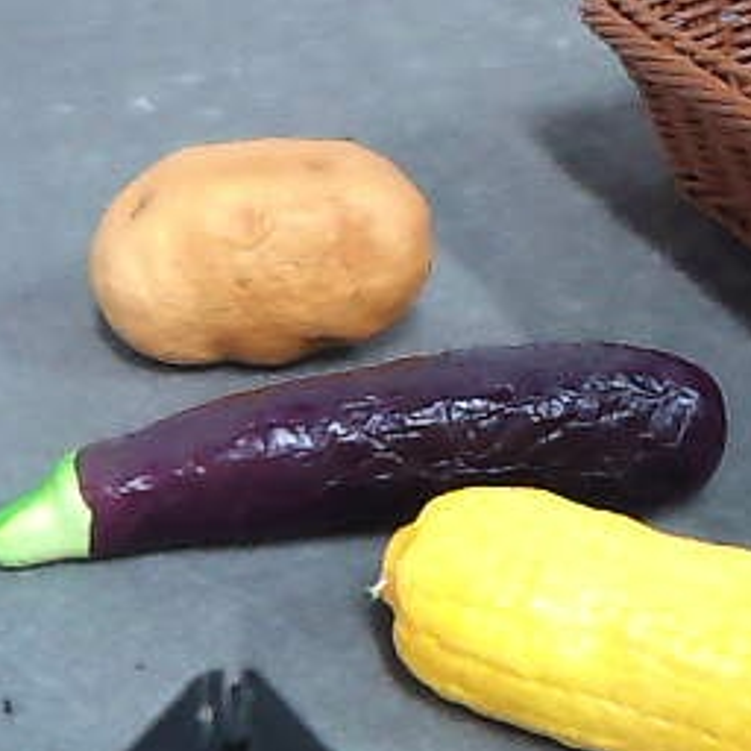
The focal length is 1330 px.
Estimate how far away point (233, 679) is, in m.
0.278
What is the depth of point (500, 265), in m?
0.417
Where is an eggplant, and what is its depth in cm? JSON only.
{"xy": [397, 447], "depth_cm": 29.3}
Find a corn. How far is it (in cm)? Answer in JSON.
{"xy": [749, 667], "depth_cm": 22.7}
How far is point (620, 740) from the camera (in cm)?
24.1
